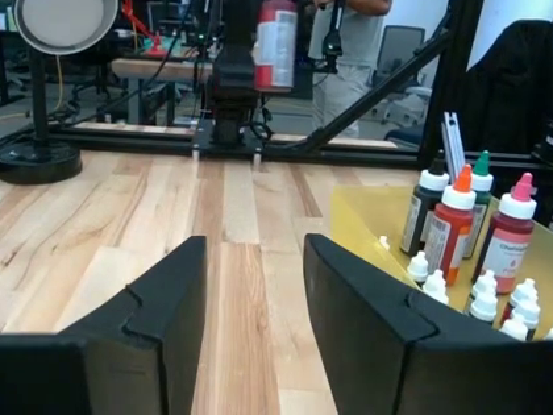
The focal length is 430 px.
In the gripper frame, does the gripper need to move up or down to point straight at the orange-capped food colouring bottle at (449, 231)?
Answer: You'd move down.
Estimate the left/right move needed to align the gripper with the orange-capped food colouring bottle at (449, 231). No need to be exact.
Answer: Something like 21 centimetres right.
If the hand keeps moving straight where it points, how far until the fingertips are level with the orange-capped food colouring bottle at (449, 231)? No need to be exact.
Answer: 27 centimetres from the fingertips.
